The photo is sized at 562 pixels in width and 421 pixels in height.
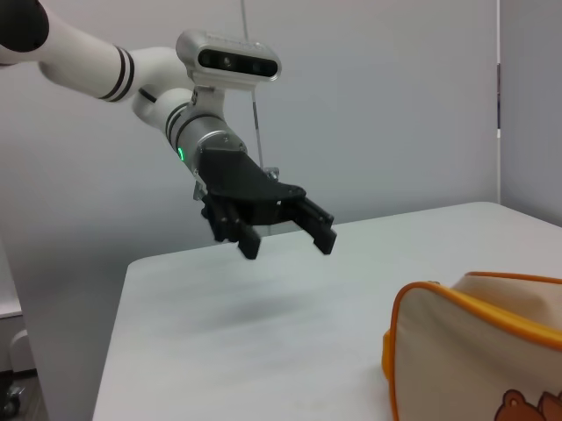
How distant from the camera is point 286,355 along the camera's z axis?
1.551 feet

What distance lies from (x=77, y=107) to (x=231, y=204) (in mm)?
416

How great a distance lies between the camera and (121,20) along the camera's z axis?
750 millimetres

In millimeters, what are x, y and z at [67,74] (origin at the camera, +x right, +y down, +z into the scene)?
(-204, -127, 498)

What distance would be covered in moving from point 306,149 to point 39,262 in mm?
437

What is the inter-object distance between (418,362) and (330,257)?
14.64 inches

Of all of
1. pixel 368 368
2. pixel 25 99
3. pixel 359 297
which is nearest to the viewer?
pixel 368 368

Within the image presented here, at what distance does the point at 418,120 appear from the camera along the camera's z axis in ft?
2.841

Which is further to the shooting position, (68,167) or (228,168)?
(68,167)

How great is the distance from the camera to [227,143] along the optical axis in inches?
20.42

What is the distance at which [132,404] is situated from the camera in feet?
1.392

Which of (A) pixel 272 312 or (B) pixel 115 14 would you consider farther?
(B) pixel 115 14

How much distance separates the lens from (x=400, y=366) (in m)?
0.352

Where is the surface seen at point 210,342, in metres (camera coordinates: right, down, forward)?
(-0.073, 0.125, 0.510)

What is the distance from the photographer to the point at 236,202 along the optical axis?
456mm

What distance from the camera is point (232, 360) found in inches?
18.70

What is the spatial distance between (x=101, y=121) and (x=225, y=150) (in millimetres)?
336

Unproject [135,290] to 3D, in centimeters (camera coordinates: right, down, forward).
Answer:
(-18.7, 9.8, 66.1)

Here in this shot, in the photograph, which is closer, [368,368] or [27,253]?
[368,368]

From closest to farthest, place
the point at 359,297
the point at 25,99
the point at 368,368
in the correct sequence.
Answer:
the point at 368,368 < the point at 359,297 < the point at 25,99

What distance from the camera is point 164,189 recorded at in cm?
80.6

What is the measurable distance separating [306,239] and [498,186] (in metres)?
0.364

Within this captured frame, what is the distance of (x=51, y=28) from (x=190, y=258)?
1.228 feet
